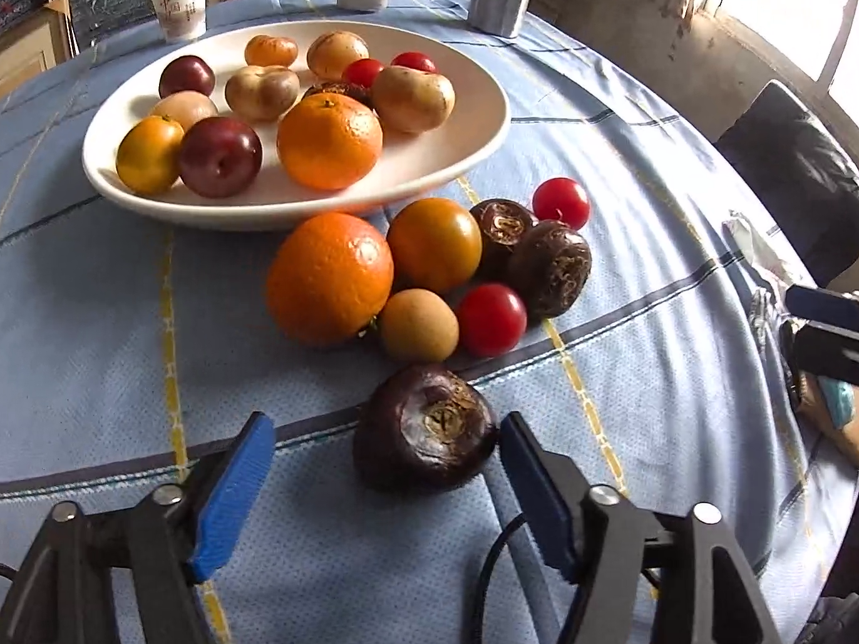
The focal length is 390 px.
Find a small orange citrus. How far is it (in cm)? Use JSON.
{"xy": [329, 280], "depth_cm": 11.5}
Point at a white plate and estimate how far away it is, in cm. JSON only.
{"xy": [426, 161], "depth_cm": 19.0}
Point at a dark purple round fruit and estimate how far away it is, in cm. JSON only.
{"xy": [221, 149], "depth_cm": 14.1}
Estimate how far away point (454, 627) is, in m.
0.097
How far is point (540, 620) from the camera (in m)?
0.098
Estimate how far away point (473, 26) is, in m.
0.375
